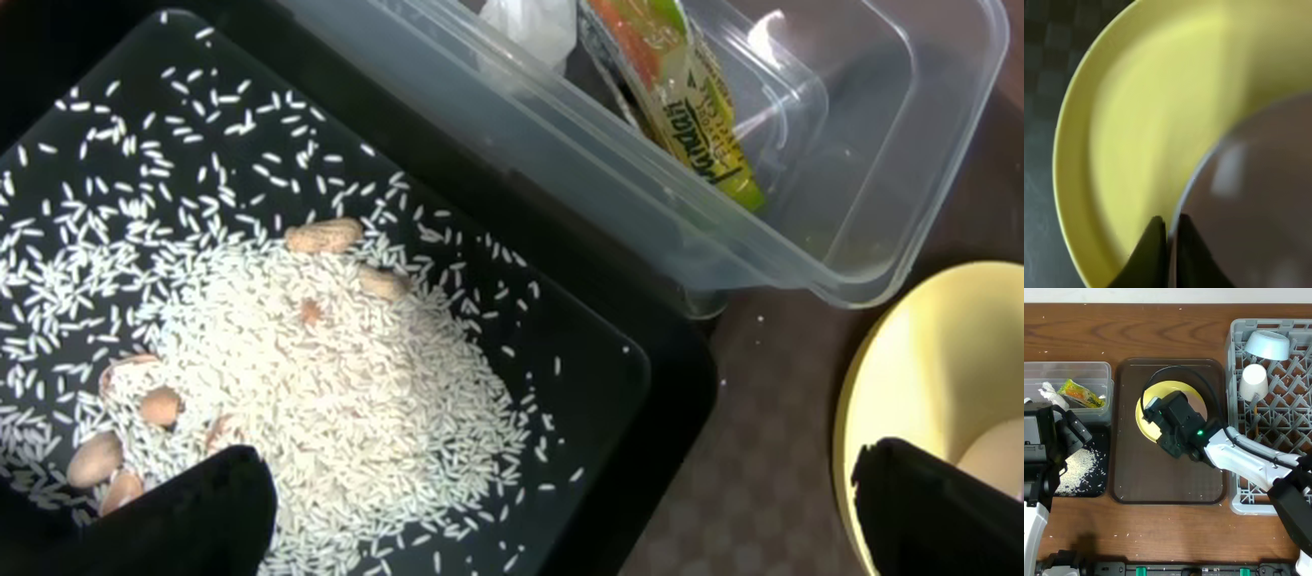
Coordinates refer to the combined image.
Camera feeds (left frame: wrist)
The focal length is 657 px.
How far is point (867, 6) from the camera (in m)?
0.257
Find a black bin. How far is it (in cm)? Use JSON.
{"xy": [31, 2], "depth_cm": 20.9}
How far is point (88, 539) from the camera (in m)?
0.068
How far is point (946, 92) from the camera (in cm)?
23.5
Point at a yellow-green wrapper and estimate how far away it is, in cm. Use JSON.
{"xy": [666, 65], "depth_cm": 27.8}
